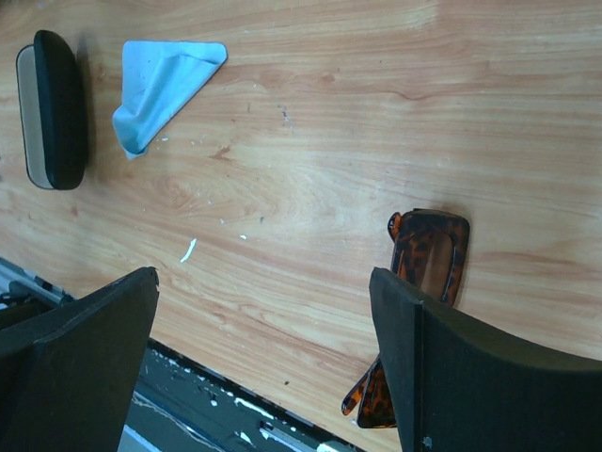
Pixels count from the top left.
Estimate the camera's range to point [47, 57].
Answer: roughly 15.5in
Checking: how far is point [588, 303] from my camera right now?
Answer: roughly 8.4in
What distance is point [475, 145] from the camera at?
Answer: roughly 9.1in
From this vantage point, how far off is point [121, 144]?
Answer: roughly 14.6in
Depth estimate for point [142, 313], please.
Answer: roughly 5.1in
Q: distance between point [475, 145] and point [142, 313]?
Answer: roughly 7.7in
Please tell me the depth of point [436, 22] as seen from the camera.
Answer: roughly 9.1in
